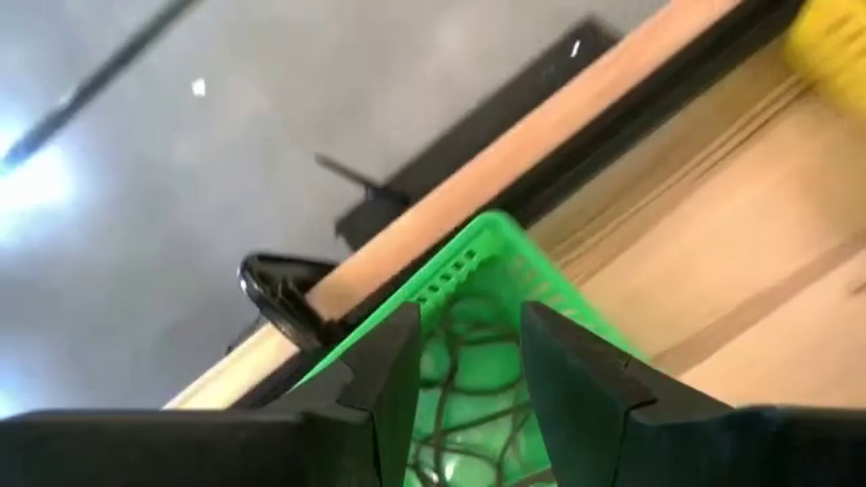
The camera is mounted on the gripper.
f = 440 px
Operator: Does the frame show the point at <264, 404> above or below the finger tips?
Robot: Below
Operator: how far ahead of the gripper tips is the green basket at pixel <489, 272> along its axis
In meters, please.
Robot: Roughly 0.100 m
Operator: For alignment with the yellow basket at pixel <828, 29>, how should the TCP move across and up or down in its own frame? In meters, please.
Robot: Right by 0.140 m, then up by 0.077 m
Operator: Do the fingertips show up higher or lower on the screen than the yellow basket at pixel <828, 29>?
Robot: Lower
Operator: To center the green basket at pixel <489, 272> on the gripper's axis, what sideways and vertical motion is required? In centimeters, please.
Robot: Right by 1.5 cm, then down by 2.9 cm
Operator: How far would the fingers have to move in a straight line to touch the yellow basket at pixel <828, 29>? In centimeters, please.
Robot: Roughly 18.3 cm
